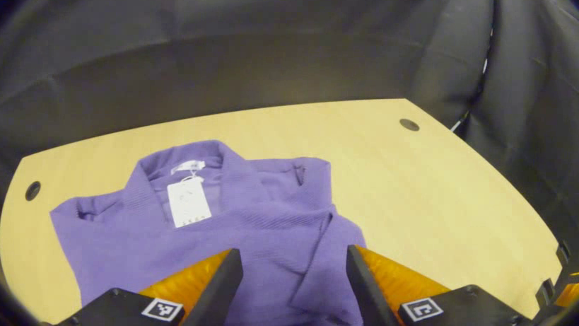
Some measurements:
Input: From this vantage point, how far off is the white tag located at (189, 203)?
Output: It's 28.4 cm away.
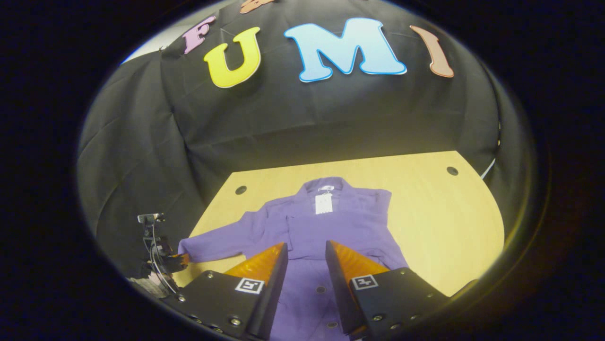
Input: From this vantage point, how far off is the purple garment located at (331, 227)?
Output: It's 34.3 cm away.
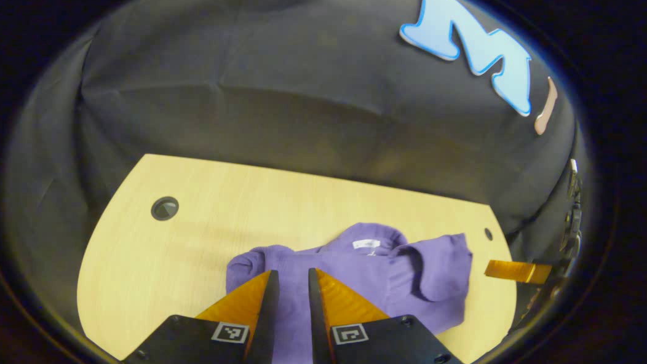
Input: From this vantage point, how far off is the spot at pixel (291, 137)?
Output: It's 40.9 cm away.
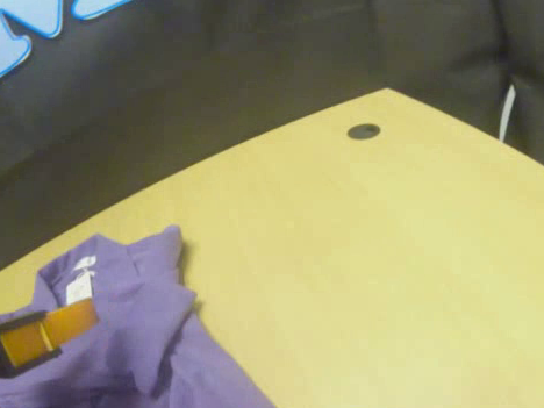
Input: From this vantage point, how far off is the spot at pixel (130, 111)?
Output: It's 62.4 cm away.
